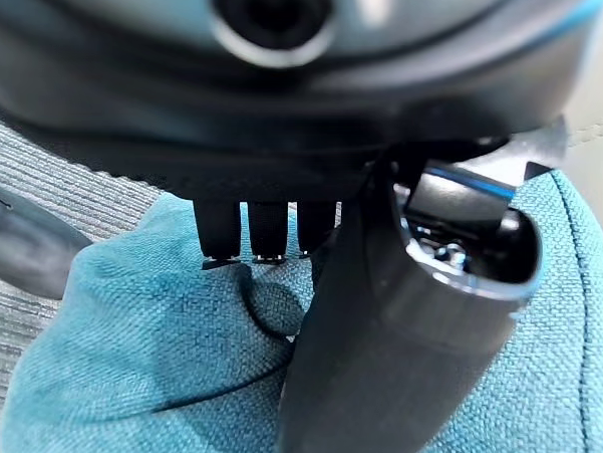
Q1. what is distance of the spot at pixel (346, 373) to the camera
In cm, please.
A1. approximately 6.5 centimeters

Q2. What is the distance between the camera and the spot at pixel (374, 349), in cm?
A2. approximately 6.0 centimeters

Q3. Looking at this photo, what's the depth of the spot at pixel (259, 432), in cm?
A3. approximately 7.8 centimeters

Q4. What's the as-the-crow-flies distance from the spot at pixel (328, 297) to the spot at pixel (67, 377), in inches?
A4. approximately 3.2 inches

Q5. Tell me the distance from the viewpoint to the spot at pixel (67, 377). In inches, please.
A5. approximately 3.5 inches

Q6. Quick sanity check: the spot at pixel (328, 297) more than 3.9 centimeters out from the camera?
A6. yep

